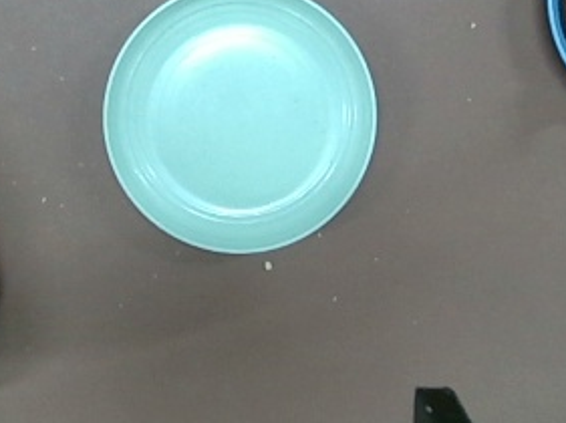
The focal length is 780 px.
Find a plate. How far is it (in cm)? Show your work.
Pixel: (240, 101)
Opposite edges: (103, 116), (375, 116)
Apparent span = 375 - 103 = 272 px
True span ≈ 19.9 cm
Distance = focal length × true span / apparent span = 780 × 19.9 / 272 = 57.1 cm
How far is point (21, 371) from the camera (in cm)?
60.3
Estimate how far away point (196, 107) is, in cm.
58.5
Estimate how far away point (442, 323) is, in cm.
60.8
